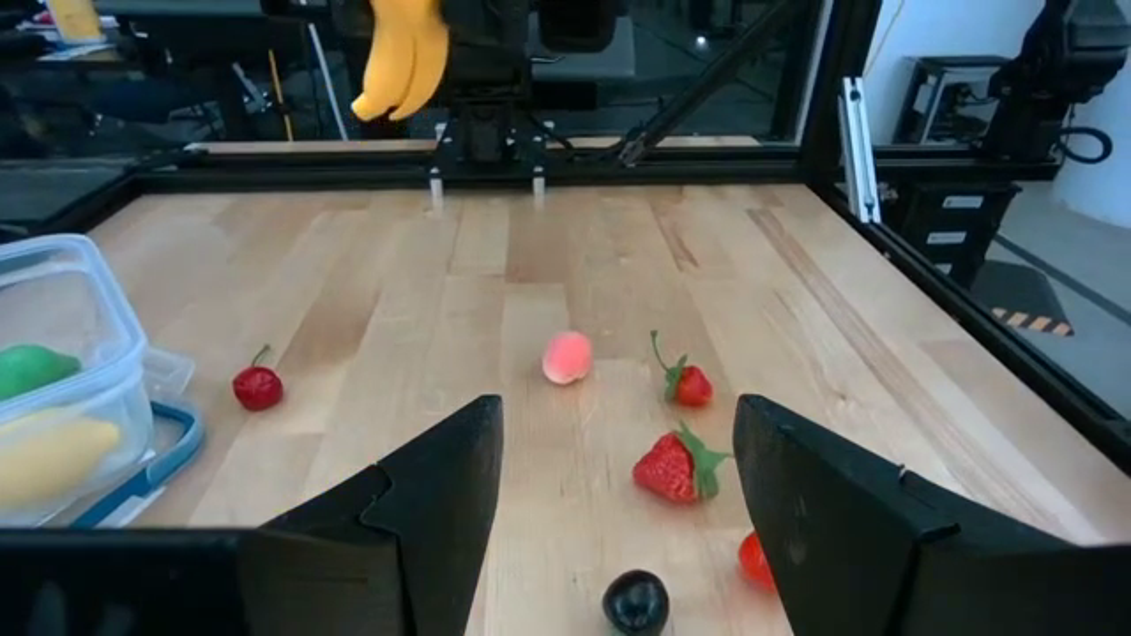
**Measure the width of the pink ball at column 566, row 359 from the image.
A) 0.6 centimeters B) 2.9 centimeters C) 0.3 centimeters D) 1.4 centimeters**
B

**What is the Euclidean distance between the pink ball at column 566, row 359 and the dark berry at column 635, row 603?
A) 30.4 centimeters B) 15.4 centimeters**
B

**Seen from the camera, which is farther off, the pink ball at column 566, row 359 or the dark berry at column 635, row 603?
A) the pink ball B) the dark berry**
A

